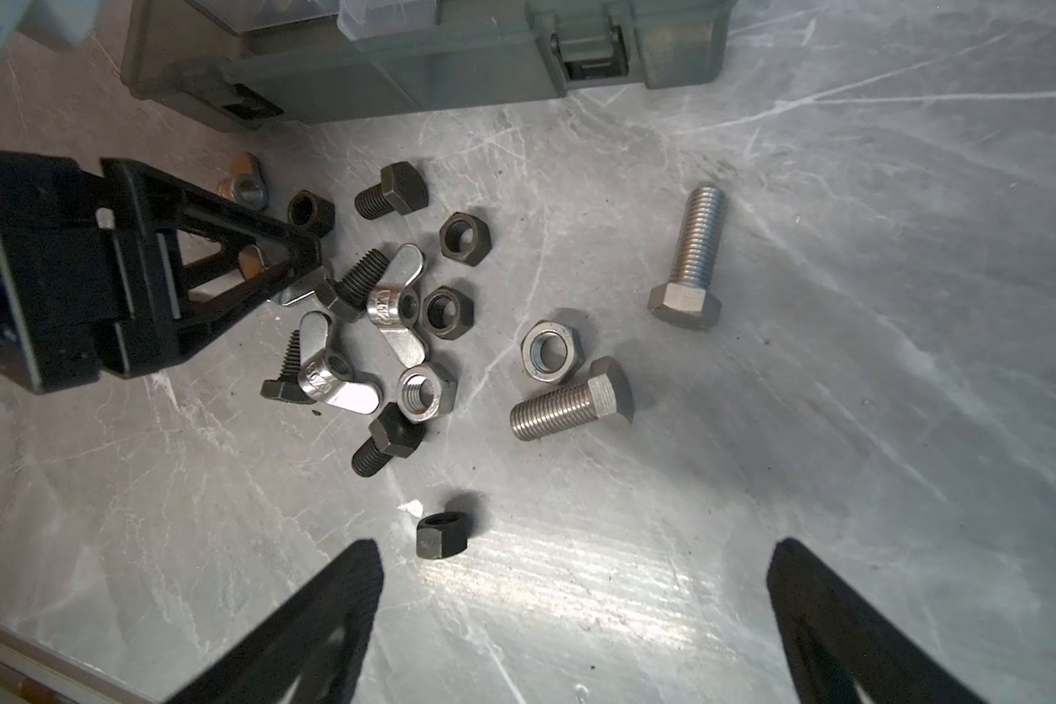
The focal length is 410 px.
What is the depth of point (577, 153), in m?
0.19
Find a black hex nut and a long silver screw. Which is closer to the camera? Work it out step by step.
Black hex nut: pixel (442, 531), depth ≈ 16.9 cm
Long silver screw: pixel (683, 302), depth ≈ 14.8 cm
Depths: 14.8 < 16.9
Closer to the camera: long silver screw
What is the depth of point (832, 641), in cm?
7.2
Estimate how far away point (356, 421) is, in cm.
20.9
